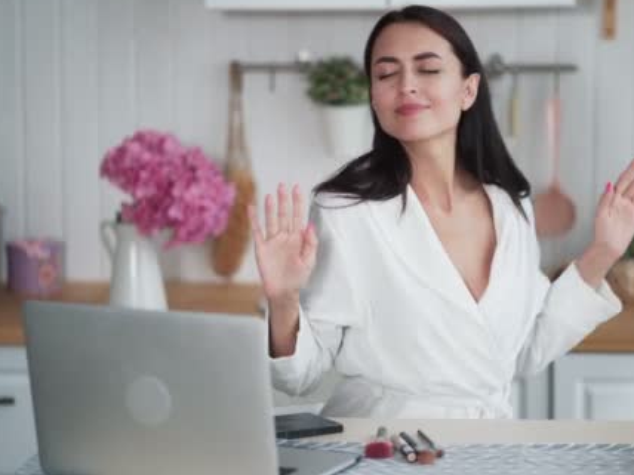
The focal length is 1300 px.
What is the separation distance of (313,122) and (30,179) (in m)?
0.79

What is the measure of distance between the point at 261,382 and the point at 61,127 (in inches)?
84.8

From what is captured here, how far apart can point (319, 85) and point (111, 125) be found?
0.60m

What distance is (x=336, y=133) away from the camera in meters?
3.35

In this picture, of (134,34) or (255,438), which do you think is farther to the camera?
(134,34)

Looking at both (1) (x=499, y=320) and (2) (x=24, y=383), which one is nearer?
(1) (x=499, y=320)

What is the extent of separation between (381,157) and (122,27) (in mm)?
1458

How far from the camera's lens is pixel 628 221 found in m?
2.14

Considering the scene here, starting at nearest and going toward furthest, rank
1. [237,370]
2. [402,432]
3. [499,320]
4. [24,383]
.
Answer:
[237,370] → [402,432] → [499,320] → [24,383]

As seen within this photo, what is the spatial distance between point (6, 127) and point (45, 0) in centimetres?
36

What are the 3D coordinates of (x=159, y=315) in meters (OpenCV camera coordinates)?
(-0.19, 0.09, 1.57)

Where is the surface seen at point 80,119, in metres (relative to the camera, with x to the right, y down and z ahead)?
(-0.64, -0.32, 3.55)

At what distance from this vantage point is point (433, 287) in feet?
7.06

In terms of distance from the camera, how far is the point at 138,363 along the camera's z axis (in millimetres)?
1606

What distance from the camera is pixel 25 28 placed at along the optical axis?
139 inches

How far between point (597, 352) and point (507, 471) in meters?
1.30

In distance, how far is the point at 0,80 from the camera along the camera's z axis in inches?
140

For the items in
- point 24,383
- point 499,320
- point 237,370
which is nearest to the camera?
point 237,370

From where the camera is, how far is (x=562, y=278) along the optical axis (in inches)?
87.1

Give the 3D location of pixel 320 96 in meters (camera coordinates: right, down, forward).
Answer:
(0.01, -0.36, 3.34)

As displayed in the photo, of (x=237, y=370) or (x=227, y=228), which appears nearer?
(x=237, y=370)

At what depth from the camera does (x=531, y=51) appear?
11.1 ft

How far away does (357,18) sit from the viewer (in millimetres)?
3438
